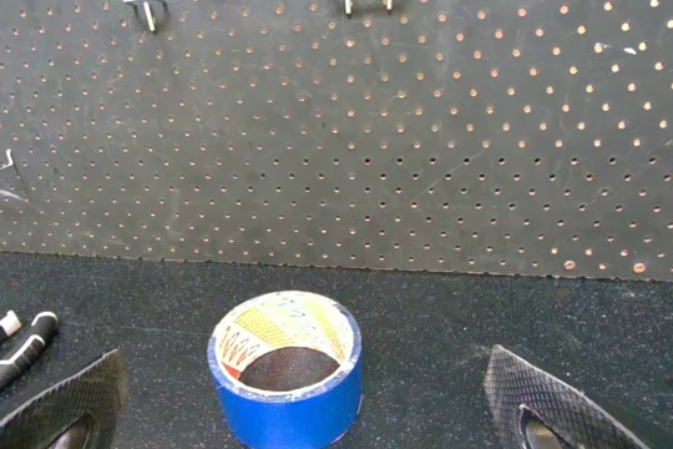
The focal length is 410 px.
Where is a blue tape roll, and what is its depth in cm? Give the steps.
Location: (300, 418)
Edges: (211, 370), (362, 370)
Span in the image = 362 - 211 = 151 px
Physical span ~ 8.5 cm
Depth = focal length * physical span / span in the image = 410 * 8.5 / 151 = 23.1 cm
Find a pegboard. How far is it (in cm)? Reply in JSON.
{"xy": [448, 135], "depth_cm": 31.2}
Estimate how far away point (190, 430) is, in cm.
25.2
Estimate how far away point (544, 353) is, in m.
0.28
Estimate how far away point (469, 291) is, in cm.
34.0
